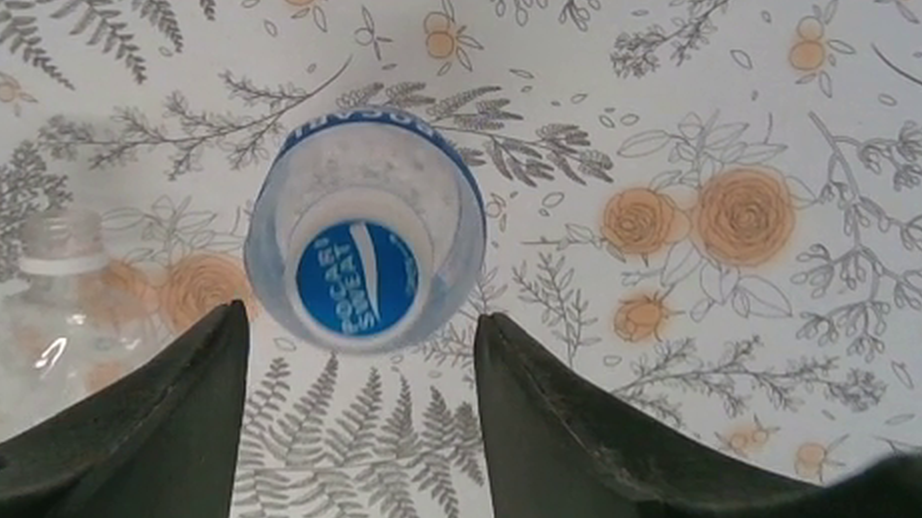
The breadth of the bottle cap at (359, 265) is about 2.8 cm.
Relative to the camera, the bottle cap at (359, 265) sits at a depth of 15.6 cm.
